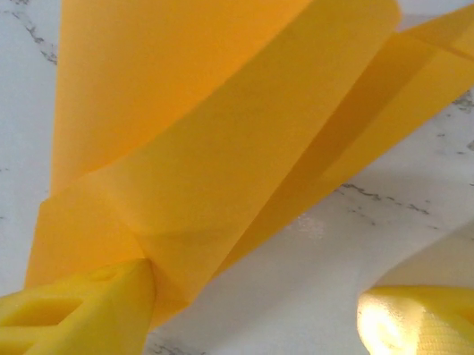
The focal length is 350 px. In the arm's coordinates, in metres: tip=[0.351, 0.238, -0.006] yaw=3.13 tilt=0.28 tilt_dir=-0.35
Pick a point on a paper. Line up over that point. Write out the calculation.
Paper: pixel (207, 132)
Where the gripper would land: (271, 279)
Offset right in the image ≈ -0.011 m
Offset up in the image ≈ 0.042 m
Image right, in the arm's axes = (cos(yaw), sin(yaw)) = (cos(3.13), sin(3.13)) = (-1.000, 0.012)
Image up, in the arm's axes = (-sin(yaw), cos(yaw)) = (-0.012, -1.000)
Move = offset right × image right + offset up × image up = -0.011 × (-1.000, 0.012) + 0.042 × (-0.012, -1.000) = (0.010, -0.042) m
Goal = tip + move = (0.351, 0.238) + (0.010, -0.042) = (0.361, 0.196) m
Length of the move = √(0.010² + (-0.042)²) = 0.043 m
Lined up already (within 0.02 m)? 0.043 ≥ 0.02, so no
